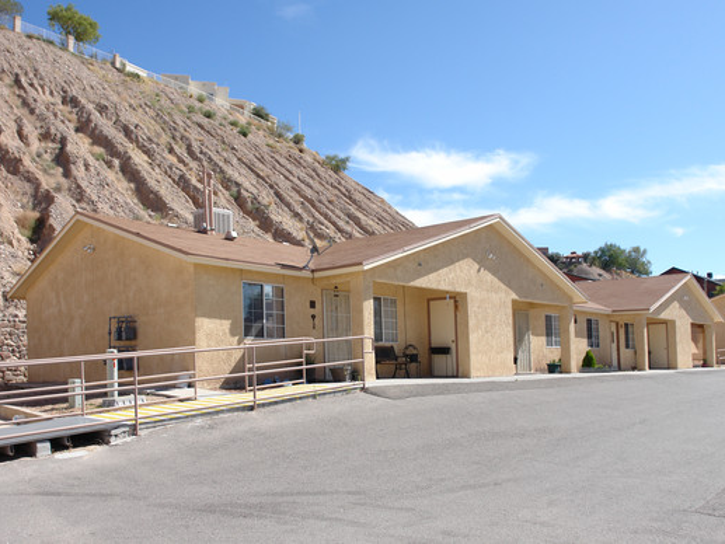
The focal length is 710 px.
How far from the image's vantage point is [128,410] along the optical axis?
11615 mm

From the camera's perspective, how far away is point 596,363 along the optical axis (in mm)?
28393

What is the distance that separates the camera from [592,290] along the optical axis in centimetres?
3399

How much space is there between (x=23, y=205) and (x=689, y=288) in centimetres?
3165

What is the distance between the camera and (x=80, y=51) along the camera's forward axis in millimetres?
52220

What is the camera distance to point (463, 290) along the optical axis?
64.2ft

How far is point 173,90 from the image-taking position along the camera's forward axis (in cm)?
5706

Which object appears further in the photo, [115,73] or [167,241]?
[115,73]

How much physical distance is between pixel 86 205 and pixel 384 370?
21986mm

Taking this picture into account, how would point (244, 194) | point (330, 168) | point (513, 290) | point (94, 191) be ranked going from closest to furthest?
point (513, 290) → point (94, 191) → point (244, 194) → point (330, 168)

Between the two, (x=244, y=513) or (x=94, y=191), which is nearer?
(x=244, y=513)

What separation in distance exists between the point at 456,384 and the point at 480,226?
5.52 metres

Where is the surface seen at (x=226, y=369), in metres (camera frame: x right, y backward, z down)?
(-2.92, -15.31, 2.09)

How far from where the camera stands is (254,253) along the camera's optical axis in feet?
57.3

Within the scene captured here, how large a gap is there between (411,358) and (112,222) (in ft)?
27.9

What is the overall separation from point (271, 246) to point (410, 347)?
191 inches

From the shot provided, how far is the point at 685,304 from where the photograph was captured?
32953 mm

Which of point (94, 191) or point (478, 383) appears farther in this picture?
point (94, 191)

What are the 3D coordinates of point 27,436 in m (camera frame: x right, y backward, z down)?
(-4.26, -9.14, 2.09)

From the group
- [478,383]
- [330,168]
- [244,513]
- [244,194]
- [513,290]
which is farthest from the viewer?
[330,168]

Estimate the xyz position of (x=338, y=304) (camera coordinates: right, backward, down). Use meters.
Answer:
(-0.61, -18.21, 0.85)

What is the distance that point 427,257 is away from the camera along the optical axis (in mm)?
18379

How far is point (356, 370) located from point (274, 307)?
2423mm
